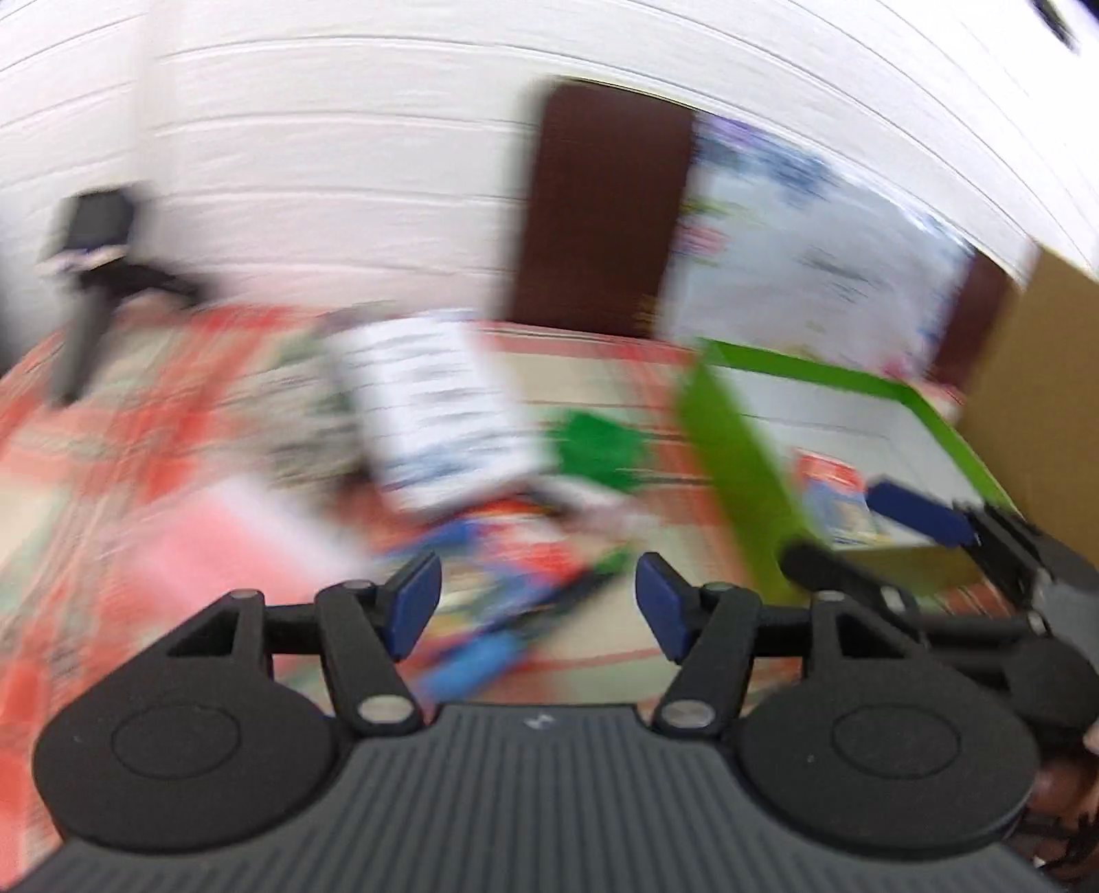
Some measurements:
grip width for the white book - 0.09 m
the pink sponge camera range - 0.23 m
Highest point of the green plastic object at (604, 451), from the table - 0.04 m
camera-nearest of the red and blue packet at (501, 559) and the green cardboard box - the red and blue packet
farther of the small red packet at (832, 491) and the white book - the small red packet
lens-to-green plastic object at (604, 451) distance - 0.30 m
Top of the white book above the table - 0.07 m
